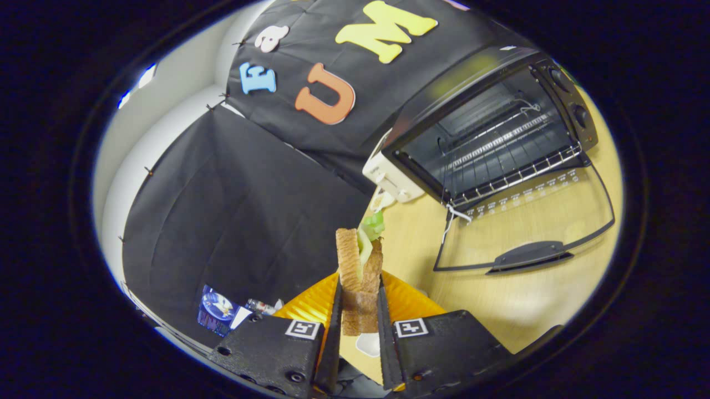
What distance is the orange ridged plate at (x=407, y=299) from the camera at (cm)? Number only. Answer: 9.5
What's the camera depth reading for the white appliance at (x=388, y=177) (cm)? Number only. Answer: 42.8
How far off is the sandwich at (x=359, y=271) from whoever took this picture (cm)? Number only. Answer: 12.0
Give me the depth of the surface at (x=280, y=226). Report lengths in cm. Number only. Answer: 80.0
